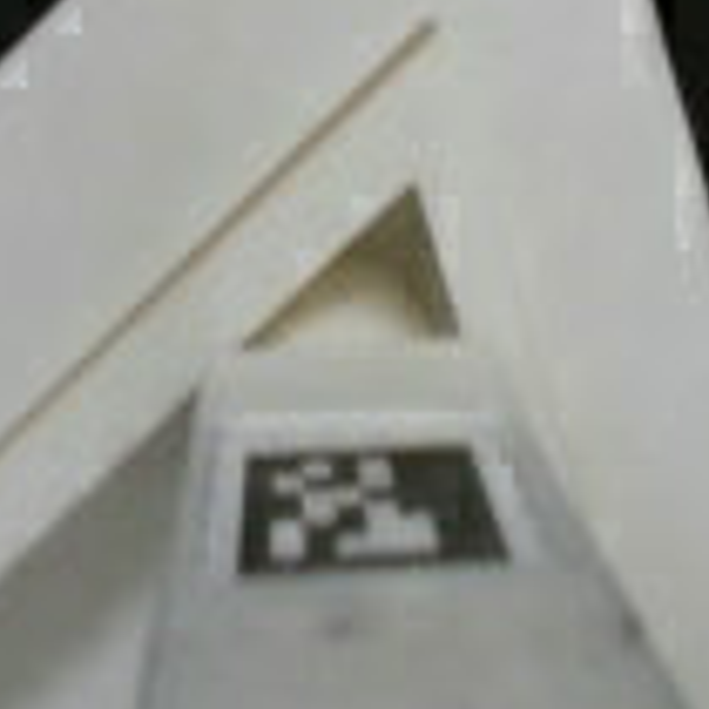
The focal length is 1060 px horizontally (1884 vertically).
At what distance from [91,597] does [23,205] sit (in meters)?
0.043

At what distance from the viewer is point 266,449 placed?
0.090 metres

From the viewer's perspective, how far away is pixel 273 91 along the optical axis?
11.9 cm

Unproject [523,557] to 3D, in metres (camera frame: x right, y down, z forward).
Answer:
(0.012, 0.008, 0.077)

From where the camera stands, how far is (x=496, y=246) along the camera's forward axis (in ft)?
0.399

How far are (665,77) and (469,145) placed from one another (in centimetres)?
2.2

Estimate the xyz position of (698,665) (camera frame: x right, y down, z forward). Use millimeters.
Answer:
(40, 20, 126)

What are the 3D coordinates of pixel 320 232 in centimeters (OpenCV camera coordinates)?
(-0.4, -0.8, 12.1)

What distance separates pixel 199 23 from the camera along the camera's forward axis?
0.118 metres

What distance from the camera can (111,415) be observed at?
12.3cm

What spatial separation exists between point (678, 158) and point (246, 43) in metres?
0.049

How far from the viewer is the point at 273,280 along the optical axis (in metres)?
0.122

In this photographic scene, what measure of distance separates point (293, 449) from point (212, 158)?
3.6 cm

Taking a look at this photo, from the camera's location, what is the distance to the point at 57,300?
0.122 meters

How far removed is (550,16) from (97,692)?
3.32 inches

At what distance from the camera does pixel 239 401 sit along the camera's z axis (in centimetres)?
9.7

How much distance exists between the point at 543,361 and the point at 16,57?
0.207ft

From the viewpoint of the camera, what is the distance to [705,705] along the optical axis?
127mm
